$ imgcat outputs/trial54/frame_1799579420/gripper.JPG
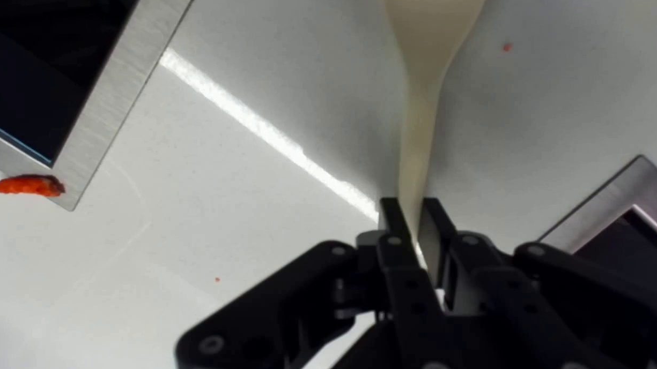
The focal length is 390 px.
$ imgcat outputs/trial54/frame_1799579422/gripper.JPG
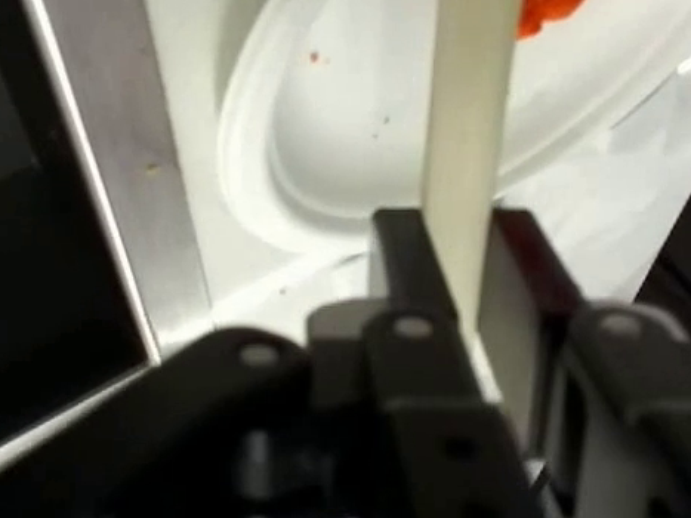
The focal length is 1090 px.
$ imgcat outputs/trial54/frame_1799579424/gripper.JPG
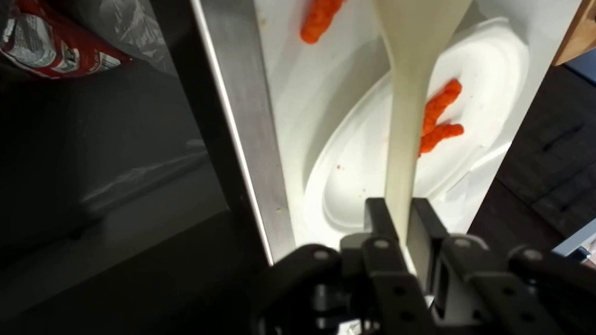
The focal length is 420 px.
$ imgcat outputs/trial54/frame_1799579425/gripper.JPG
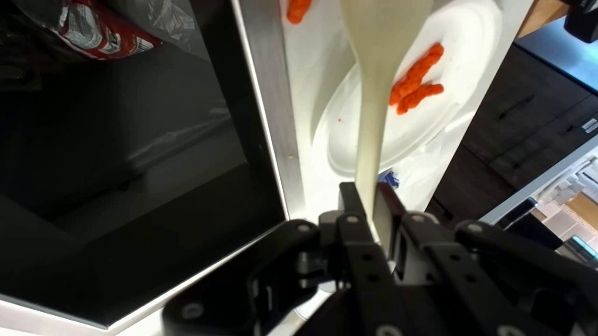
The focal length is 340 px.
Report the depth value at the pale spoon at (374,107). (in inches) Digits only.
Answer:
5.8
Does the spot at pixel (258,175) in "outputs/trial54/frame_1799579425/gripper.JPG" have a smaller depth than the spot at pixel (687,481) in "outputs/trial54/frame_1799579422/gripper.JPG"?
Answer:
No.
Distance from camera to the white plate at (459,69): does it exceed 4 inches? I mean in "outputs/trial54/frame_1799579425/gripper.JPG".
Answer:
Yes.
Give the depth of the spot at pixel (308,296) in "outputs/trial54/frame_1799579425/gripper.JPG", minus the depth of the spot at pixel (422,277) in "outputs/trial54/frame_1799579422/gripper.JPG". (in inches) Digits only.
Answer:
-0.9
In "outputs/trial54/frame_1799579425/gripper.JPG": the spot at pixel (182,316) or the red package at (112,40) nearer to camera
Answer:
spot at pixel (182,316)
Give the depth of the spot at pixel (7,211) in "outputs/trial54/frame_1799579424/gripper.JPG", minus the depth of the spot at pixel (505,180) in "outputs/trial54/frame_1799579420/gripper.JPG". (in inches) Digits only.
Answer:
8.8
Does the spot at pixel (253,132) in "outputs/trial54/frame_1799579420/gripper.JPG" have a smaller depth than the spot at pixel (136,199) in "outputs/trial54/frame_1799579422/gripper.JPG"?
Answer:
Yes.
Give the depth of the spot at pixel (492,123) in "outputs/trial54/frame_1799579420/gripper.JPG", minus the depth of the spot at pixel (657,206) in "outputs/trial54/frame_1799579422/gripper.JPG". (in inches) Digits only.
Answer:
-9.9
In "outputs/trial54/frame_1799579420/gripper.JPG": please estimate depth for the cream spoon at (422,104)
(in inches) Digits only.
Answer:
6.2
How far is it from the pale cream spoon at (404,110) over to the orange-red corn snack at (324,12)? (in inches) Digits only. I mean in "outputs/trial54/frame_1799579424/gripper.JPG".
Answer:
1.7
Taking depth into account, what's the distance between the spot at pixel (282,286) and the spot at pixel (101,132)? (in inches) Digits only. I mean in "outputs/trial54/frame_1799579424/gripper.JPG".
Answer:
14.6
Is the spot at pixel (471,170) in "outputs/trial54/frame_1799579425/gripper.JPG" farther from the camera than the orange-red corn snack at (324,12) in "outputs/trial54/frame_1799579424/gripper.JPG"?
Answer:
Yes.
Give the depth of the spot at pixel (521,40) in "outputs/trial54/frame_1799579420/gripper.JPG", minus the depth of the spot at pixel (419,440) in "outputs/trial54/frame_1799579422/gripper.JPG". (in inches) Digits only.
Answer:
1.9
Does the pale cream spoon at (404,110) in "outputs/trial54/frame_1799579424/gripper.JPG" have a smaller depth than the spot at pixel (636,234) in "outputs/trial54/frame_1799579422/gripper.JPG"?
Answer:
Yes.
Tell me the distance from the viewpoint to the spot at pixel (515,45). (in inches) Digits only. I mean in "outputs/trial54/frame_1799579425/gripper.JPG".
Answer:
71.2
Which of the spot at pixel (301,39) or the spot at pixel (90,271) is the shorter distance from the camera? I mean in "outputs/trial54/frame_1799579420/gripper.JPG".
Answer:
spot at pixel (301,39)
